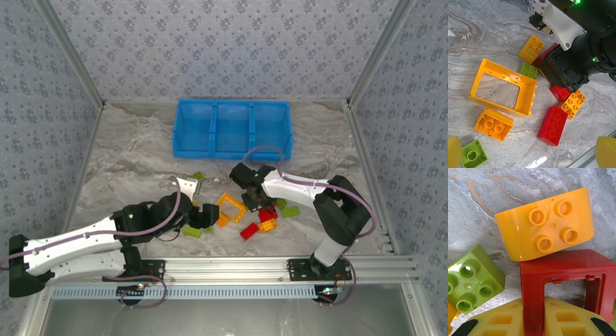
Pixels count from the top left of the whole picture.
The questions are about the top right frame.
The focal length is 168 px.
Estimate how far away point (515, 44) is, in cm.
33.6
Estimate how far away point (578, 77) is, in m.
0.234
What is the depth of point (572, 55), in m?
0.224
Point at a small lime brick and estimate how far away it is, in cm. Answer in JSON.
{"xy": [472, 154], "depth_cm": 22.6}
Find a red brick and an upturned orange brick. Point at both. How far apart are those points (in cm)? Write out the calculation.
Red brick: at (552, 125), depth ≈ 29.1 cm
Upturned orange brick: at (493, 125), depth ≈ 24.5 cm
Offset across the image ≈ 9.4 cm
Depth offset = 29.1 − 24.5 = 4.6 cm
Total distance = √(offset across the image² + depth offset²) = √(9.4² + 4.6²) = 10.5 cm
